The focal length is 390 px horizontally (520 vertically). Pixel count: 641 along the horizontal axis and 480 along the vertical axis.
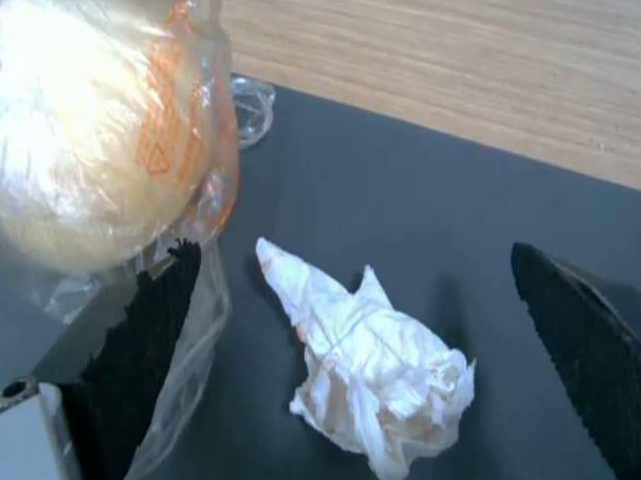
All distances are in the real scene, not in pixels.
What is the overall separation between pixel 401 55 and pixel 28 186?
16.4 cm

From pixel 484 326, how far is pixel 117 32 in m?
0.129

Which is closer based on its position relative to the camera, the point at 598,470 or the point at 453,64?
the point at 598,470

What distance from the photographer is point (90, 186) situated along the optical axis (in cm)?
10.0

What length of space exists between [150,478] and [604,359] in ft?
0.386

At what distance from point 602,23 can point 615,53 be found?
2.4 cm

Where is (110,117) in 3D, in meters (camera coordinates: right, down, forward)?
(-0.054, -0.023, 0.101)

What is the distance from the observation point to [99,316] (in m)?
0.085

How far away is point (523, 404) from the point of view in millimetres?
118

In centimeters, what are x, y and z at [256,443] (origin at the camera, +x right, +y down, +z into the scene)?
(-1.8, 4.5, 11.2)

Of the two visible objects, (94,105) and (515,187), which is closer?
(94,105)

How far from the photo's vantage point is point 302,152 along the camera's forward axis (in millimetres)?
161

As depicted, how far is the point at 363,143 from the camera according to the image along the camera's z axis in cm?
16.6

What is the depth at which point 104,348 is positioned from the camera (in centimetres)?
7.8

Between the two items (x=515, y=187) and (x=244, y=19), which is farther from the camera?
(x=244, y=19)

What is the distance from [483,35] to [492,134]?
0.063m

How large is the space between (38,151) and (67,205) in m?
0.012

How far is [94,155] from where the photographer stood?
100mm

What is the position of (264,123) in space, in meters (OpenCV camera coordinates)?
(-0.024, -0.037, 0.166)

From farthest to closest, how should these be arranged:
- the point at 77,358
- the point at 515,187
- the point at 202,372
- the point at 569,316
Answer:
the point at 515,187, the point at 202,372, the point at 569,316, the point at 77,358

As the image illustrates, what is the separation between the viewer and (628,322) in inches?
3.17

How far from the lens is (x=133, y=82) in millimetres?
103

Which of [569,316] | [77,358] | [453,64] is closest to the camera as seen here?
[77,358]
